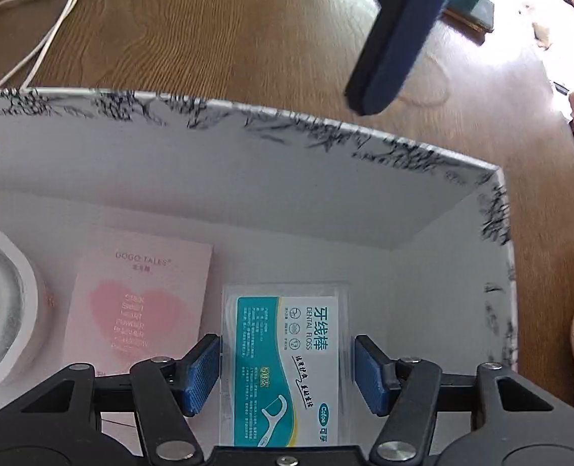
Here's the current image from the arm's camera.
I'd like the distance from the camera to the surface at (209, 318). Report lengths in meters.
It's 0.162m away.

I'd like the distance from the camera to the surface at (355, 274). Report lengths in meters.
It's 0.180m away.

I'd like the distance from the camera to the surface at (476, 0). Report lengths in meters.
It's 0.301m away.

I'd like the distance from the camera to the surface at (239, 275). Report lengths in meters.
It's 0.171m away.

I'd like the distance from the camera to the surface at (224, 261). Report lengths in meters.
It's 0.173m away.

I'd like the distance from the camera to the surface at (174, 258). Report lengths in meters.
It's 0.167m away.

